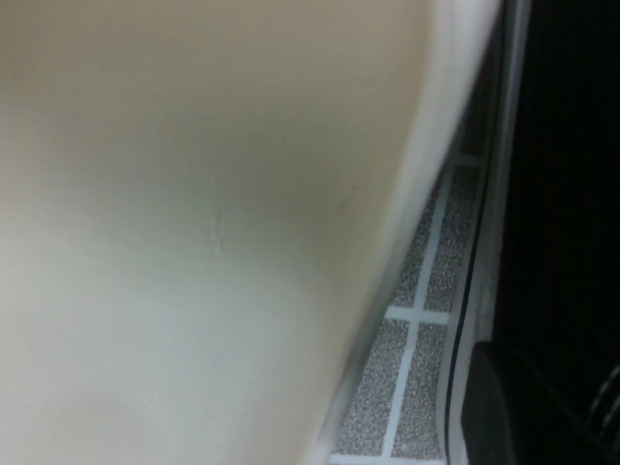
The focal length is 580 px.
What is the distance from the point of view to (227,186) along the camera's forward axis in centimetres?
10.9

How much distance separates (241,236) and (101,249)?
26mm

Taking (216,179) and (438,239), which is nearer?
(216,179)

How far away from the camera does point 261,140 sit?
109mm

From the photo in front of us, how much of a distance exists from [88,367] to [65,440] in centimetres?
1.5

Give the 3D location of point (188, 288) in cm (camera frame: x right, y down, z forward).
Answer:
(-2.3, 1.1, 11.1)

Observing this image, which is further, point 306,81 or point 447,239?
point 447,239

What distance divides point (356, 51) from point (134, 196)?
5.0 cm

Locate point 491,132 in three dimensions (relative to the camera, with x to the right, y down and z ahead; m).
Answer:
(0.043, -0.024, 0.140)

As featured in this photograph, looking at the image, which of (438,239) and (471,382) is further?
(438,239)

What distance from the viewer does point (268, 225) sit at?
0.369 ft

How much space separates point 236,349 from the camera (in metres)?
0.12

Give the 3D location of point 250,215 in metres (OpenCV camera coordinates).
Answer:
(-0.011, -0.003, 0.111)

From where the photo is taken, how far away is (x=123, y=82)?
0.10 m

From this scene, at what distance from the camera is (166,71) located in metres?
0.10

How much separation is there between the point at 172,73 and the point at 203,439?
7.1 cm

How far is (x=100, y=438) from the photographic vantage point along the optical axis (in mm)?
111

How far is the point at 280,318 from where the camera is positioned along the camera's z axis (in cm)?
11.6

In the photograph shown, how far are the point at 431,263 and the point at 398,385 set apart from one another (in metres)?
0.03

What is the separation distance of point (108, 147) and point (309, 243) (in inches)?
1.64

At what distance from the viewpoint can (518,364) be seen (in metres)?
0.10
